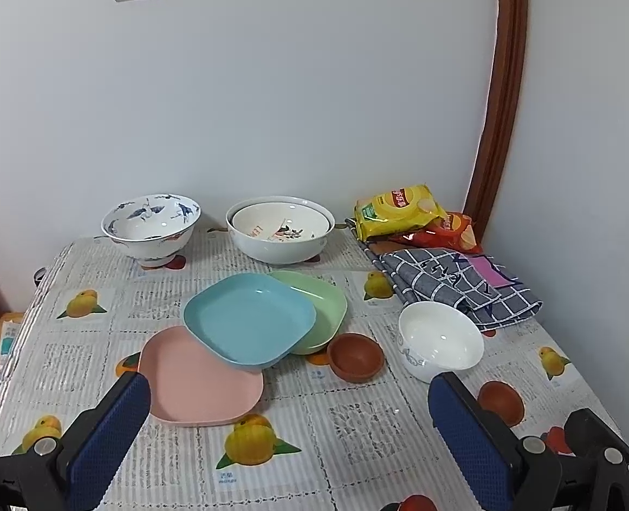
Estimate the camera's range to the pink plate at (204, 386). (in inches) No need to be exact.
14 in.
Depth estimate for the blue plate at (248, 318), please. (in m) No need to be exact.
0.41 m.
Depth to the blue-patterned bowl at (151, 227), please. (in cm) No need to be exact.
59 cm.
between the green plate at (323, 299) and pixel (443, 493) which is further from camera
The green plate at (323, 299).
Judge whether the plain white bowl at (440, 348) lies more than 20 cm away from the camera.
Yes.
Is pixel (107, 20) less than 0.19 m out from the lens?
No.
